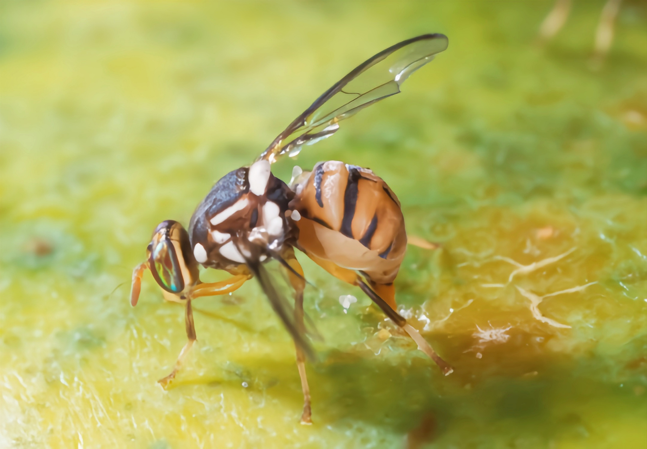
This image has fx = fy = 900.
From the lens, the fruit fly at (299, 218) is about 20 mm away.
